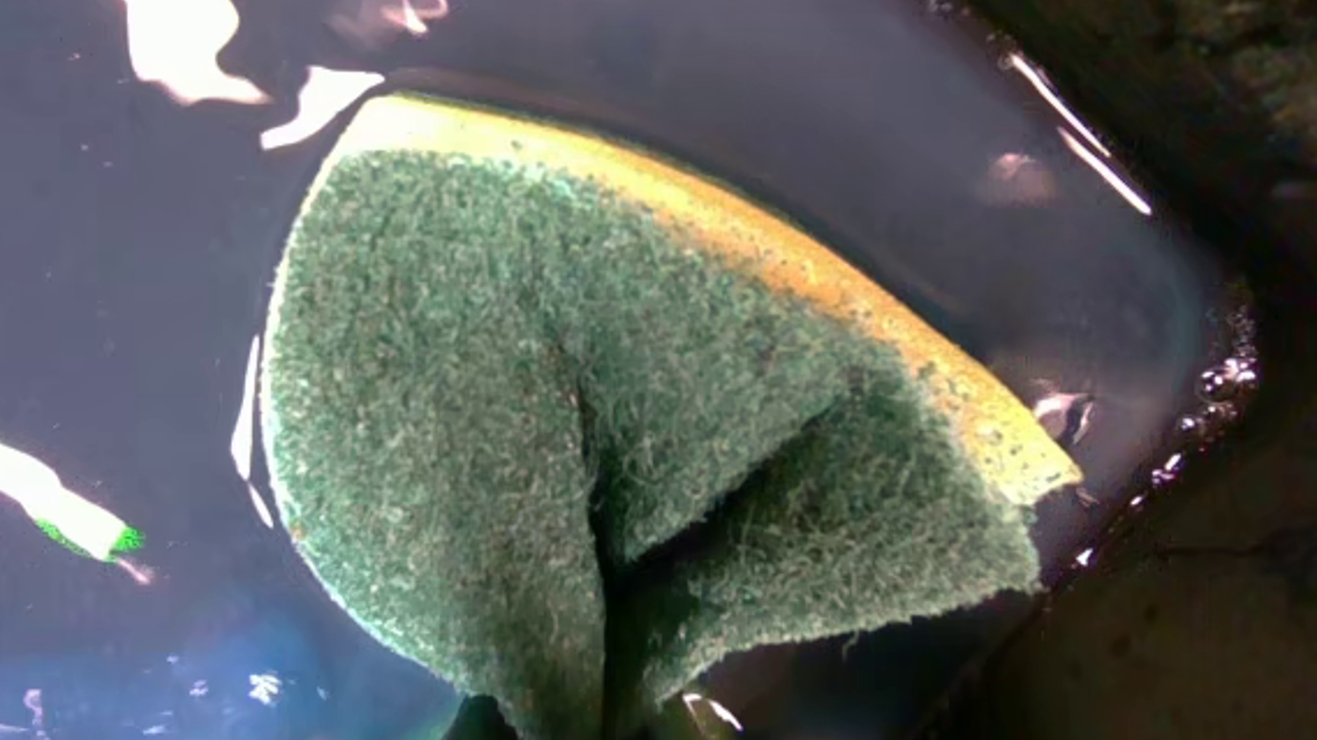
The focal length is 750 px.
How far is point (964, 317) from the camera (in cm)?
8.8
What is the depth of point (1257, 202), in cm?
7.4
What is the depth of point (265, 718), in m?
0.10
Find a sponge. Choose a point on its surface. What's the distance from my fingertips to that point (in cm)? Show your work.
Where the fingertips would meet: at (570, 669), depth: about 9.5 cm
Sponge: at (649, 459), depth: about 7.3 cm
Forward = object depth - fingertip depth = 7.3 - 9.5 = -2.2 cm
Right of the fingertips: about 0.8 cm
Down from the fingertips: about -2.8 cm
Distance = sqrt(forward^2 + right^2 + down^2) = sqrt((-2.2)^2 + 0.8^2 + (-2.8)^2) = 3.6 cm
